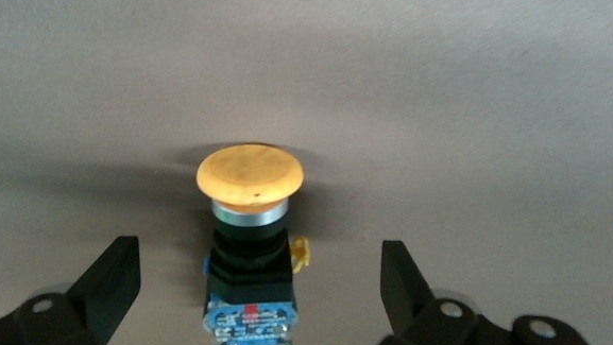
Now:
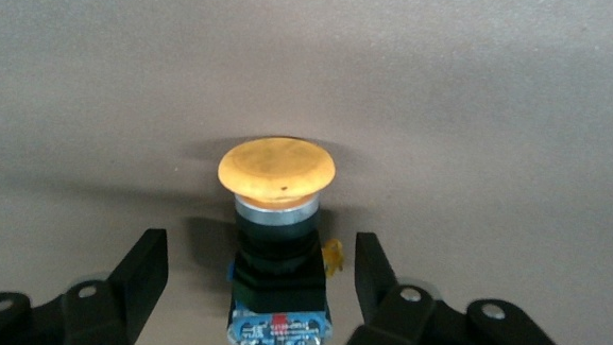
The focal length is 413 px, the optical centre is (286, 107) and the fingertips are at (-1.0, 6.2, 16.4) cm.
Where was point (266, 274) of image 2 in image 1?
[239, 269]
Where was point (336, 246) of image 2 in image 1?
[302, 243]
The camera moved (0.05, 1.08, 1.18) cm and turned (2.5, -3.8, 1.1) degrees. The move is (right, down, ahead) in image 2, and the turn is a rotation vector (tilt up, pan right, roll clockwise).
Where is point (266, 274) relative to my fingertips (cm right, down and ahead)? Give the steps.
Match in image 1: (239, 269)
Lens distortion: small
Without the rotation = (239, 269) rotated by (-2.5, 3.8, -1.1) degrees = (269, 290)
Disparity in y = 290 - 274 = 16 px
Pixels from centre = 290 - 107 = 183 px
Depth = (focal length · move down - pixels from centre · move ahead) / disparity = (413 · 1.08 - 183 · 1.18) / 16 = (446.04 - 215.94) / 16 = 230.1 / 16 = 14.4 cm
Right of the camera = (x - centre x) · depth / focal length = (266 - 286) · 14.4 / 413 = -0.7 cm
Down from the camera = (y - centre y) · depth / focal length = (274 - 107) · 14.4 / 413 = 5.8 cm
Offset = (right, down, depth) - fingertips = (-0.7, 5.8, 14.4) - (-1.0, 6.2, 16.4) = (0.3, -0.4, -2.0) cm
Between the fingers? yes
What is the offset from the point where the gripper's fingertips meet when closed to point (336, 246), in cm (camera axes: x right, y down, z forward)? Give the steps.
Match in image 1: (302, 243)
Lens distortion: small
Without the rotation = (302, 243) rotated by (-2.5, 3.8, -1.1) degrees = (333, 263)
Disparity in y = 263 - 246 = 17 px
Pixels from centre = 263 - 107 = 156 px
Depth = (focal length · move down - pixels from centre · move ahead) / disparity = (413 · 1.08 - 156 · 1.18) / 17 = (446.04 - 184.08) / 17 = 261.96 / 17 = 15.4 cm
Right of the camera = (x - centre x) · depth / focal length = (336 - 286) · 15.4 / 413 = 1.9 cm
Down from the camera = (y - centre y) · depth / focal length = (246 - 107) · 15.4 / 413 = 5.2 cm
Offset = (right, down, depth) - fingertips = (1.9, 5.2, 15.4) - (-1.0, 6.2, 16.4) = (2.9, -1.0, -1.0) cm
Between the fingers? maybe
